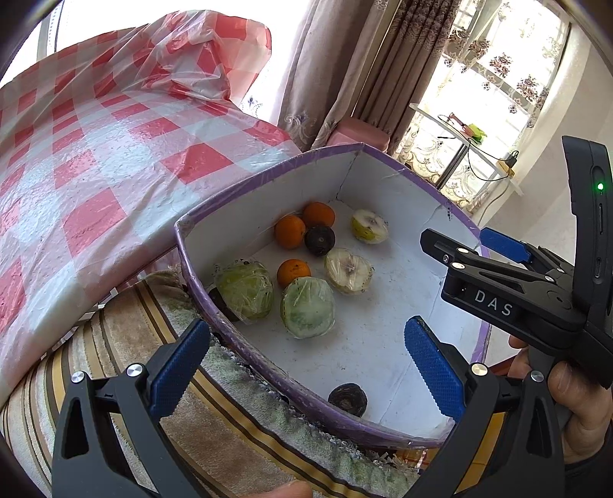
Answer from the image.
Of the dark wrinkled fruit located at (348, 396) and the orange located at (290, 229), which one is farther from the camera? The orange, by depth.
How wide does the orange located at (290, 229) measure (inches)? Something like 1.6 in.
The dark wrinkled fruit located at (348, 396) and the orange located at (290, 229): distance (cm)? 19.8 cm
